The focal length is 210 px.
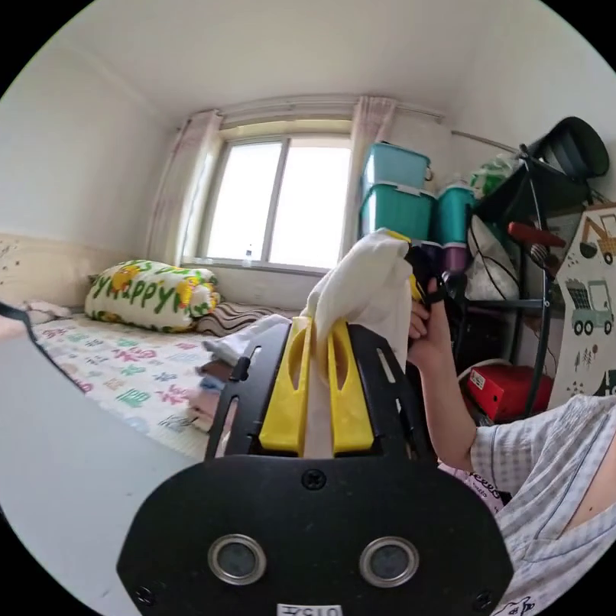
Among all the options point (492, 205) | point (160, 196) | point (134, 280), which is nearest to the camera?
point (492, 205)

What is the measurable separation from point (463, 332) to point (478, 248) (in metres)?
0.455

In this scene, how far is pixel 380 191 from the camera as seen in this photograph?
3.734 feet

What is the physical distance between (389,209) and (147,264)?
193.6cm

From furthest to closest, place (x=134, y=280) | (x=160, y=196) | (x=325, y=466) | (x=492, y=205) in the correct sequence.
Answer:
(x=160, y=196), (x=134, y=280), (x=492, y=205), (x=325, y=466)

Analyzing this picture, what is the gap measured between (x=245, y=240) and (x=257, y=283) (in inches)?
23.75

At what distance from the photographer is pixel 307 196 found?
2088mm

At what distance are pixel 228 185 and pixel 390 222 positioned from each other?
206.2cm

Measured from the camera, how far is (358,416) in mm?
67

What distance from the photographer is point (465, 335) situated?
3.209ft

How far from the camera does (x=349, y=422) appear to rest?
0.066 metres

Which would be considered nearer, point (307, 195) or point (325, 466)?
point (325, 466)

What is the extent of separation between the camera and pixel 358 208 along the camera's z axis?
1585 mm

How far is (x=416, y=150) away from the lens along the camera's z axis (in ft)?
5.054

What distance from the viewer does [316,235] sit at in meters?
2.070

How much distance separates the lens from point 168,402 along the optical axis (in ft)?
1.930

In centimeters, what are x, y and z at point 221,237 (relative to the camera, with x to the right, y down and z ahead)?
(-99.0, -80.1, 226.3)

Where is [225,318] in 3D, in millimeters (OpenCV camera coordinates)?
(-652, 79, 1618)

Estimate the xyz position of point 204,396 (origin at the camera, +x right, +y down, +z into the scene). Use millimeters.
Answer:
(-316, 264, 577)

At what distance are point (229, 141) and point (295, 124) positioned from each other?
92.2cm

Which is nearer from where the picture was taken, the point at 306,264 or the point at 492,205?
the point at 492,205

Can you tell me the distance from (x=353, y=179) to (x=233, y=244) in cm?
140.6

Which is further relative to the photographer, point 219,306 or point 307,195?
point 307,195
